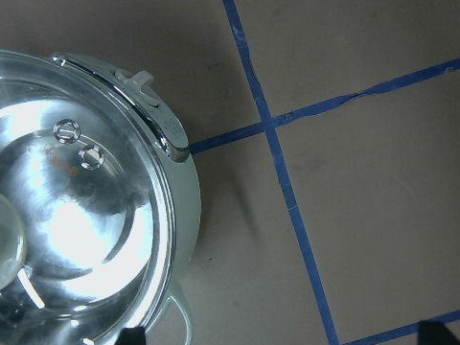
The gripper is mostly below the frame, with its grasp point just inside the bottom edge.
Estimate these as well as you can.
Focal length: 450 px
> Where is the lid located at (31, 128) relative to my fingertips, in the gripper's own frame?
0.192 metres left, 0.070 metres up and 0.221 metres forward
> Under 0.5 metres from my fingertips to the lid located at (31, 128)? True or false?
true
